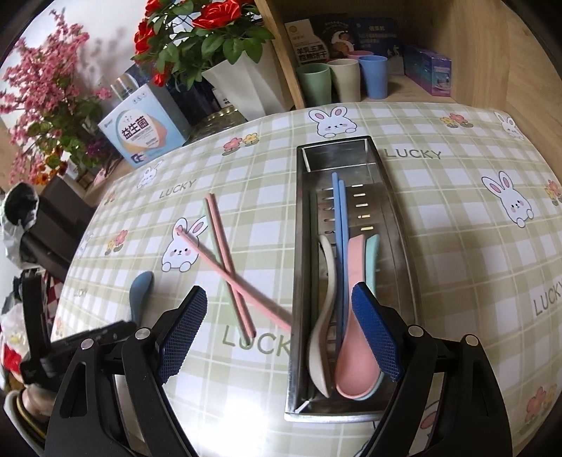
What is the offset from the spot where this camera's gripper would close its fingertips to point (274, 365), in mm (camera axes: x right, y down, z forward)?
(-3, 80, 37)

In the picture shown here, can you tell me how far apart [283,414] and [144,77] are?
839 mm

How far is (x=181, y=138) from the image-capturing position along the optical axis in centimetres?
55.9

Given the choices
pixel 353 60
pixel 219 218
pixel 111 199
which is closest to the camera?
pixel 219 218

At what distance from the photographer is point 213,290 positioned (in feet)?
0.755

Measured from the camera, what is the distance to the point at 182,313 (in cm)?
8.6

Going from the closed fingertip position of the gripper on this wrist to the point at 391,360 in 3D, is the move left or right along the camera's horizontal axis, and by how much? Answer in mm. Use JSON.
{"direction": "right", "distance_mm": 42}

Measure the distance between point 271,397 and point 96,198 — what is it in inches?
40.58

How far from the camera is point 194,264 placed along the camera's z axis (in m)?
0.260

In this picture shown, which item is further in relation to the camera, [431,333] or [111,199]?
[111,199]

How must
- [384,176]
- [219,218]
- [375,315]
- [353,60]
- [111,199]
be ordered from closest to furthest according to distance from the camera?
1. [375,315]
2. [384,176]
3. [219,218]
4. [353,60]
5. [111,199]

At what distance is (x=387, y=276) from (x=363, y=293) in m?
0.098

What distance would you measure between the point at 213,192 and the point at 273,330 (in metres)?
0.233

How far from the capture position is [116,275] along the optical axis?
1.008 ft

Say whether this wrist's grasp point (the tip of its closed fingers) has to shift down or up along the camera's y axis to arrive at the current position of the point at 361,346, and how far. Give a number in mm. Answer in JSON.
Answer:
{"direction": "down", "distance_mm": 49}

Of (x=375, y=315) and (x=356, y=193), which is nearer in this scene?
(x=375, y=315)

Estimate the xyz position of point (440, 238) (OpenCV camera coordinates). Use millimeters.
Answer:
(167, 5, 177)

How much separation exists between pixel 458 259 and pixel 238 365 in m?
0.237

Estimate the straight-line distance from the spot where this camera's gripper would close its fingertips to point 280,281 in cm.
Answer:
8.4

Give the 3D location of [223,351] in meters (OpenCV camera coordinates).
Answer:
(-0.052, 0.115, 0.187)

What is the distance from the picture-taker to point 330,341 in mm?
163

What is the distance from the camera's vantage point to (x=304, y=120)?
14.22 inches

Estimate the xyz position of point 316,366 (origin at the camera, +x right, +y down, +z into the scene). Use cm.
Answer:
(2.7, 9.1, 12.7)

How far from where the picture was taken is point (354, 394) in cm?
11.2

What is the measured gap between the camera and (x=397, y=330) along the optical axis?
0.071 meters

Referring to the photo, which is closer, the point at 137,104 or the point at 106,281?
the point at 106,281

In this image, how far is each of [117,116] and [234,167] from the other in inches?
19.61
